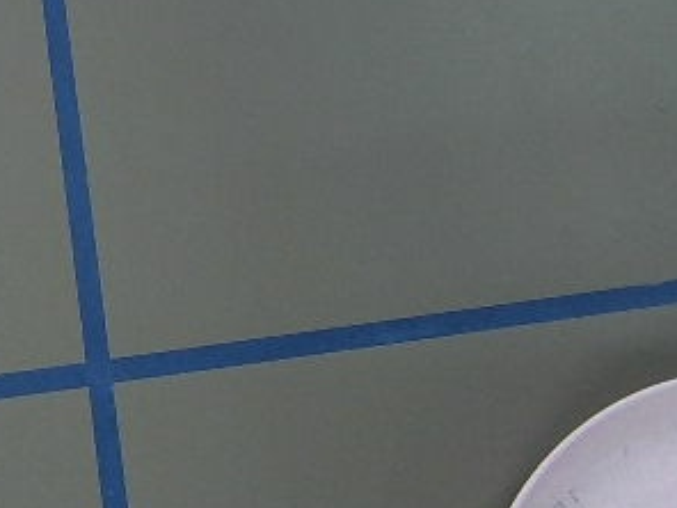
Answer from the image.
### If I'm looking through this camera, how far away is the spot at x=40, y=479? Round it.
about 16 in

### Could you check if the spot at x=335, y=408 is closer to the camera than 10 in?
no

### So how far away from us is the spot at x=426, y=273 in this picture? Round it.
about 18 in

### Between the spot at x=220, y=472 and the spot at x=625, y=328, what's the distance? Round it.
about 7 in

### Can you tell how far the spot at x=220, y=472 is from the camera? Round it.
about 17 in

